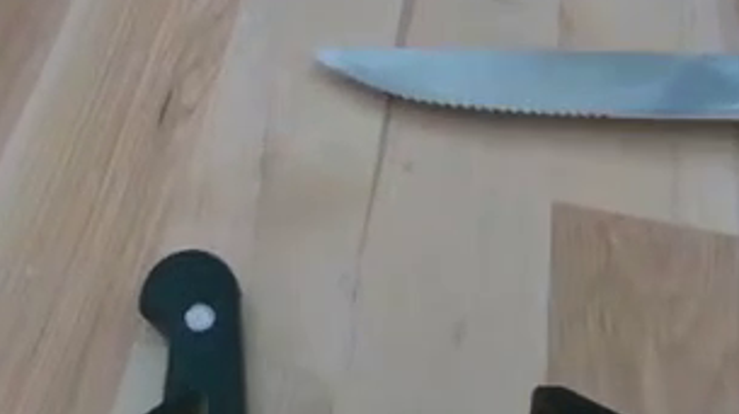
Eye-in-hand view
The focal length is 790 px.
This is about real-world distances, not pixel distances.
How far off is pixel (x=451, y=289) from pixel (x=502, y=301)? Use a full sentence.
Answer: Between pixel (x=502, y=301) and pixel (x=451, y=289), the distance is 1.1 cm.
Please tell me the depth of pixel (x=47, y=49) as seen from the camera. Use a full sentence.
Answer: From where the picture was taken, pixel (x=47, y=49) is about 19.9 cm away.
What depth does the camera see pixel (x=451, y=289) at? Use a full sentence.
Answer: Pixel (x=451, y=289) sits 17.2 cm from the camera.
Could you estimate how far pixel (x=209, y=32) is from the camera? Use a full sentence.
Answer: Pixel (x=209, y=32) lies at roughly 20.9 cm from the camera.
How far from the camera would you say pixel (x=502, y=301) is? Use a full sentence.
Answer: In camera coordinates, pixel (x=502, y=301) has a depth of 17.2 cm.
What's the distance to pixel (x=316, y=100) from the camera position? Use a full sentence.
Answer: The estimated depth of pixel (x=316, y=100) from the camera is 19.9 cm.
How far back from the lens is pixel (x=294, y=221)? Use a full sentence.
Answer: From the look of it, pixel (x=294, y=221) is 17.7 cm from the camera.
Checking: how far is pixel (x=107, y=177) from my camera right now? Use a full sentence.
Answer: Pixel (x=107, y=177) sits 17.8 cm from the camera.
